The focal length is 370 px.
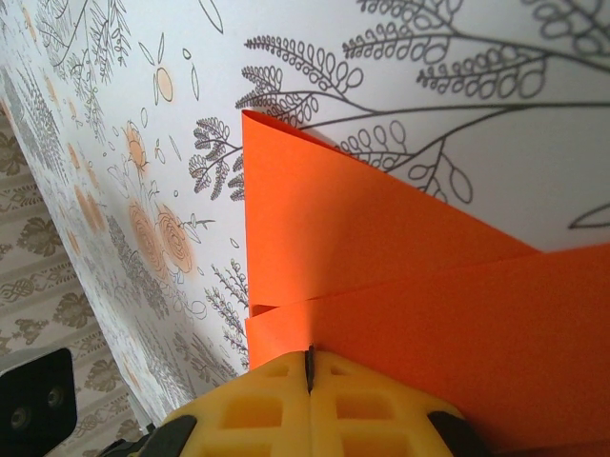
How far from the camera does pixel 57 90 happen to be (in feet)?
0.693

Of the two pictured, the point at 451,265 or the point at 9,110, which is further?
the point at 9,110

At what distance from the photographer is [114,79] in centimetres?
13.3

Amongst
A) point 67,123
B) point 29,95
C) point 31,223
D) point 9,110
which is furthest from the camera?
point 31,223

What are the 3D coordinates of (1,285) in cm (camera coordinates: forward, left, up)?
(58.6, 48.8, -9.1)

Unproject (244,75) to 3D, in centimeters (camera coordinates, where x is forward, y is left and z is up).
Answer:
(7.5, 1.3, 3.1)

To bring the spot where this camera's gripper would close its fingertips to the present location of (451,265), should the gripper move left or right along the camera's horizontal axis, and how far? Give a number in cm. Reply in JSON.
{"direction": "right", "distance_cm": 1.9}

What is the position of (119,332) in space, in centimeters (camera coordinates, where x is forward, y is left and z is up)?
(42.1, 21.5, -11.9)

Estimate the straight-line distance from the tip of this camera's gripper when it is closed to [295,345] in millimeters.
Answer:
7

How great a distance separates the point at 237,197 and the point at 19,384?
0.449 ft

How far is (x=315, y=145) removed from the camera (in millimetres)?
66

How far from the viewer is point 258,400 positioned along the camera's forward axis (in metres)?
0.070

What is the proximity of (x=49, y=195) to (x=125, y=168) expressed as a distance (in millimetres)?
401

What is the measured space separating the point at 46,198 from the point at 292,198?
22.87 inches

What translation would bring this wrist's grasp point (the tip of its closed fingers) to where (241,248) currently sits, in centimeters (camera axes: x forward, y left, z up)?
(1.1, 2.0, 3.0)

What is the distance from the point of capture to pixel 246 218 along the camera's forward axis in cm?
9.2

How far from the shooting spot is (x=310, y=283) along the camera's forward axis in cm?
8.1

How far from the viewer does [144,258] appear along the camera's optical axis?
0.649 feet

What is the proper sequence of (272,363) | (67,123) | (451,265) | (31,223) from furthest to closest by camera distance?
(31,223), (67,123), (272,363), (451,265)

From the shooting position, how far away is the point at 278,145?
2.85 inches

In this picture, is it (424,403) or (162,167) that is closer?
(424,403)

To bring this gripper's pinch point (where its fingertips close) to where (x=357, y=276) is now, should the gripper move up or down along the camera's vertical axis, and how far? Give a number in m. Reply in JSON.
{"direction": "up", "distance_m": 0.027}

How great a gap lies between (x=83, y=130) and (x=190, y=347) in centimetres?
12.9

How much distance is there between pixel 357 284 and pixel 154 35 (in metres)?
0.084

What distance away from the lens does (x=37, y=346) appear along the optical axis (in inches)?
24.50

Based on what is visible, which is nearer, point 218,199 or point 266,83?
point 266,83
